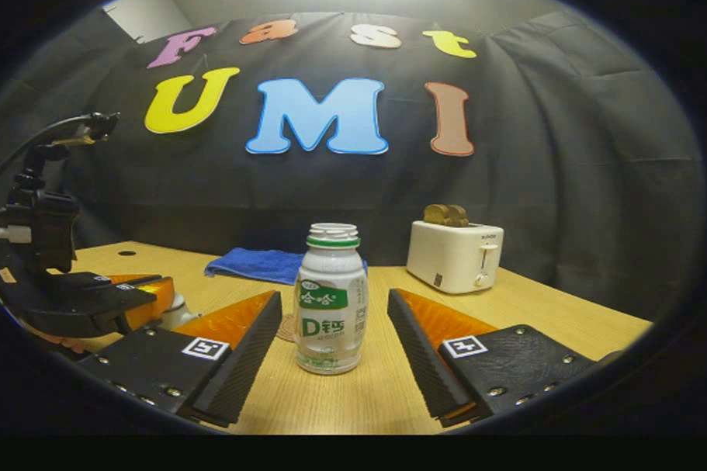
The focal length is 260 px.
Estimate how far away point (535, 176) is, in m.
0.553
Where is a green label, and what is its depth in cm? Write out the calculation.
Location: (320, 297)
Edges: (298, 294), (347, 294)
Span in pixels = 347 - 298 = 49 px
Real span ≈ 3.5 cm
Distance from the camera = focal length * real span / span in pixels = 260 * 3.5 / 49 = 18.6 cm
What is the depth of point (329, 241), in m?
0.177
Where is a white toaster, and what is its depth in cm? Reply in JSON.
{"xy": [454, 253], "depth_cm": 36.8}
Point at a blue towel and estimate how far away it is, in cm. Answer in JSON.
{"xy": [258, 264], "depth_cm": 48.7}
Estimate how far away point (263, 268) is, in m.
0.476
